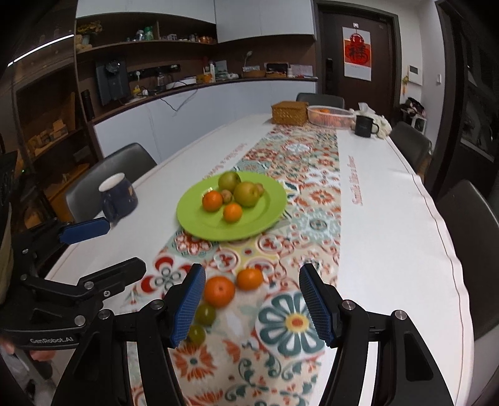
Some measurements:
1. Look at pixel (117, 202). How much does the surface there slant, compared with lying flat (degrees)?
87°
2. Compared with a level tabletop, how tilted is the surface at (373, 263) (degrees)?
0°
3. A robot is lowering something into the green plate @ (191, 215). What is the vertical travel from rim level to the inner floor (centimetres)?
1.6 cm
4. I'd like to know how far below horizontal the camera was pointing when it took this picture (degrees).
37°
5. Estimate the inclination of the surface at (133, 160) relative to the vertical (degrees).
33°
